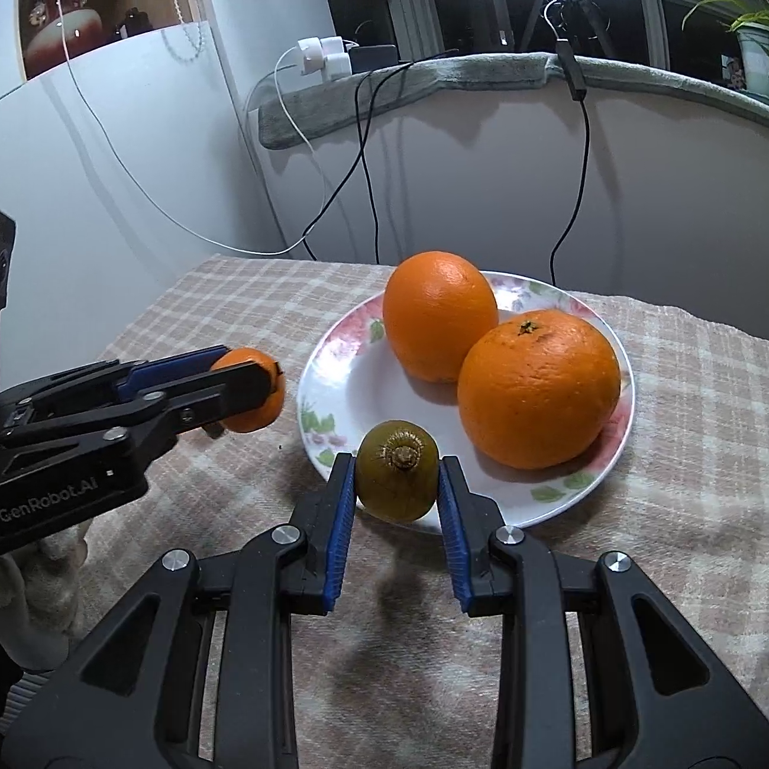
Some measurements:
Does the kiwi at <397, 471> measure wider than 16 mm? Yes.
Where the kiwi at <397, 471> currently is, that's where the tangerine at <259, 419> should go; what's the move in the camera's left/right, up/down and forward/back directions? A rough figure will do. Right: 57 mm, down: 10 mm, back: 37 mm.
